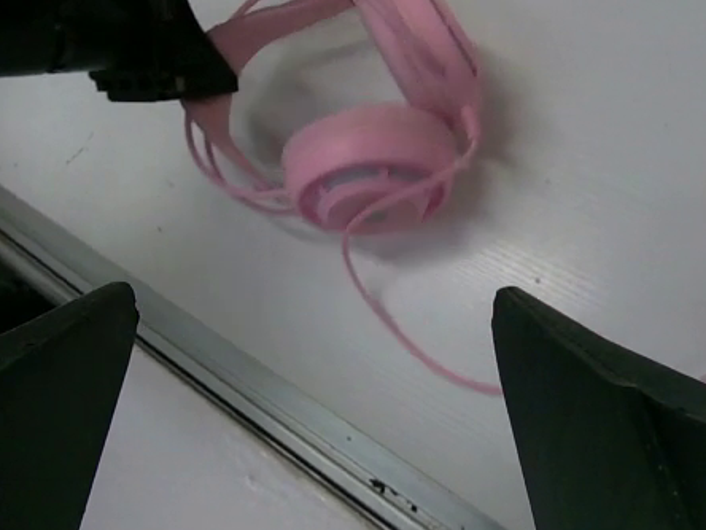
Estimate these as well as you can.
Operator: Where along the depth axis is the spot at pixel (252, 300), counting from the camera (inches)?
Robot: Around 18.3 inches.
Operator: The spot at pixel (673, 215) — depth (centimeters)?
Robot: That's 35.7 centimeters.
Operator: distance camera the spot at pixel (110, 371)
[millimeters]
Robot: Looks like 135 millimeters.
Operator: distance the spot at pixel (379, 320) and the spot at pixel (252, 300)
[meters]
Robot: Somewhere around 0.103 meters.
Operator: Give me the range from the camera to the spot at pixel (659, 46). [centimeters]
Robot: Looks like 37.6 centimeters.
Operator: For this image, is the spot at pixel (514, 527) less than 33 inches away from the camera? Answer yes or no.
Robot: Yes
